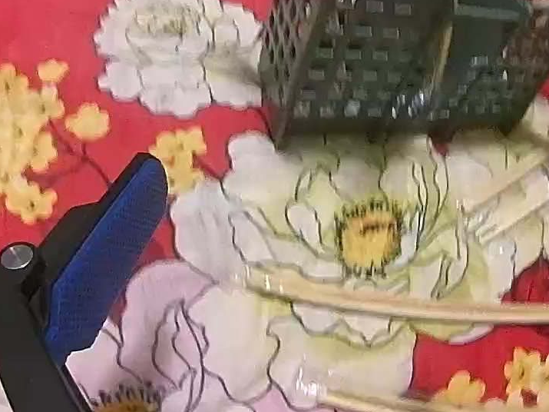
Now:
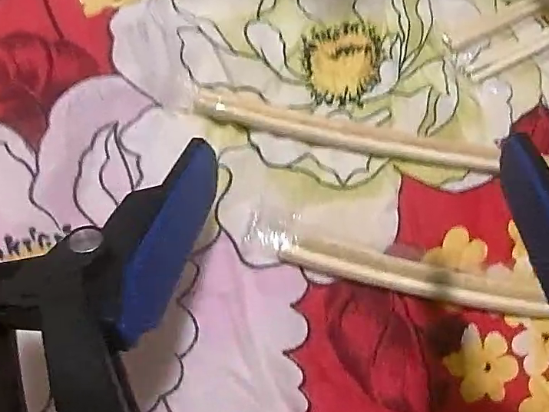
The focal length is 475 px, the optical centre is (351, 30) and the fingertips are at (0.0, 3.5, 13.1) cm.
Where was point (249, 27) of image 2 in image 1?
[289, 209]
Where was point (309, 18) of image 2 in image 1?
[340, 197]
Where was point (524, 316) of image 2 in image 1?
out of view
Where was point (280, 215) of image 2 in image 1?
[318, 371]
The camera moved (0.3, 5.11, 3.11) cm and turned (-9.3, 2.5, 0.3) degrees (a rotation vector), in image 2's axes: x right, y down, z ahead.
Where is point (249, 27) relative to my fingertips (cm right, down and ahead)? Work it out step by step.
Same point in image 1: (289, 209)
Lens distortion: too large to triangulate
Estimated depth ≈ 19.1 cm
Right of the camera = (x - centre x) × depth / focal length = (249 - 351) × 19.1 / 475 = -4.1 cm
Down from the camera = (y - centre y) × depth / focal length = (27 - 30) × 19.1 / 475 = -0.1 cm
From the fingertips = (right, down, depth) - fingertips = (-4.1, -0.1, 19.1) - (0.0, 3.5, 13.1) = (-4.1, -3.6, 6.0) cm
If I closed now, would that point be between the fingertips? no
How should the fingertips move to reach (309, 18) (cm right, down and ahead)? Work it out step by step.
Same point in image 1: (340, 197)
Lens distortion: too large to triangulate
Estimated depth ≈ 20.6 cm
Right of the camera = (x - centre x) × depth / focal length = (309 - 351) × 20.6 / 475 = -1.8 cm
Down from the camera = (y - centre y) × depth / focal length = (18 - 30) × 20.6 / 475 = -0.5 cm
From the fingertips = (right, down, depth) - fingertips = (-1.8, -0.5, 20.6) - (0.0, 3.5, 13.1) = (-1.8, -4.0, 7.5) cm
If I closed now, would that point be between the fingertips? no
